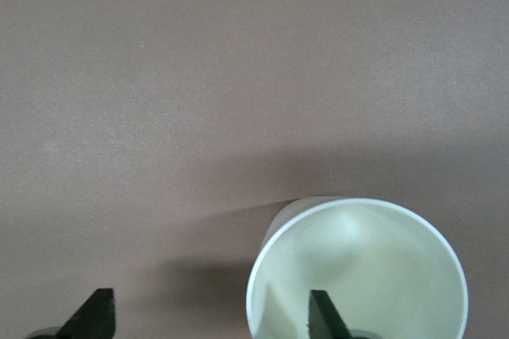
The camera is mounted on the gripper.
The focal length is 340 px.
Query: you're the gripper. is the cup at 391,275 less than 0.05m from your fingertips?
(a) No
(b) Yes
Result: a
